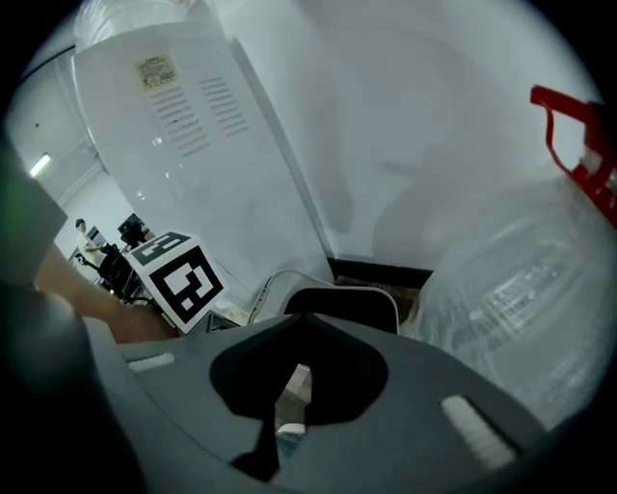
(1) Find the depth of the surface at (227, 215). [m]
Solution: 0.214 m
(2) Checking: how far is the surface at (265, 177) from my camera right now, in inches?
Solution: 10.0 in
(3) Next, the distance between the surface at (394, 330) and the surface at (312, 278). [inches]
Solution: 10.0 in
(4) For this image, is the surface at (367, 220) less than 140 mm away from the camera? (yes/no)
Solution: no
